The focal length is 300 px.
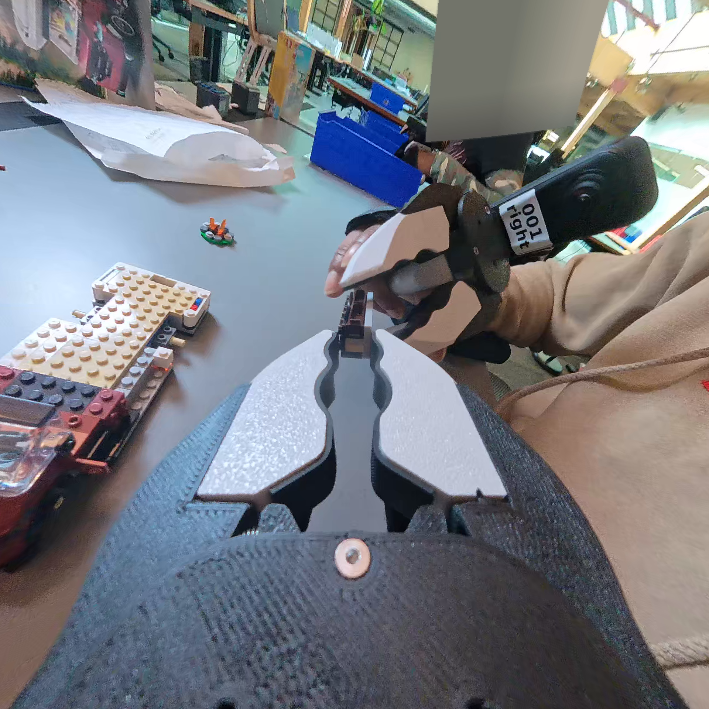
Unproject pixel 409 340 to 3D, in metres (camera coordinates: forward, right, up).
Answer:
(0.158, 0.029, 0.008)

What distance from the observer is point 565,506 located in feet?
0.202

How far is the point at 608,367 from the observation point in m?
0.226

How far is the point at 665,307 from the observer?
8.82 inches

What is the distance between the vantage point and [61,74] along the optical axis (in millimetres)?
373

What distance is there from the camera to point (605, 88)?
492.1cm

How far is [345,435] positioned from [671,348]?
23.9 centimetres

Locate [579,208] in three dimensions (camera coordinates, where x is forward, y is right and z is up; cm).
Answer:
(17.5, 13.2, 8.6)

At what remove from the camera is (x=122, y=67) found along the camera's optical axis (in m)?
0.405

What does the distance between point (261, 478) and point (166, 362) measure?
153mm

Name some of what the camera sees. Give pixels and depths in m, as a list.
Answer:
- small brick assembly (355,322): 0.132 m
- white paper bag (173,149): 0.321 m
- dark table (249,291): 0.284 m

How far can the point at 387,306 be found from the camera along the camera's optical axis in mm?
237

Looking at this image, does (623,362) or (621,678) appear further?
(623,362)

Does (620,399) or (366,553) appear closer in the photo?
(366,553)

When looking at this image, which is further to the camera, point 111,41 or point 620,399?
point 111,41

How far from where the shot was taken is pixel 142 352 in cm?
18.2

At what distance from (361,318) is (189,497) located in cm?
9.5

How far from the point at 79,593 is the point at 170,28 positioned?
5.715 m
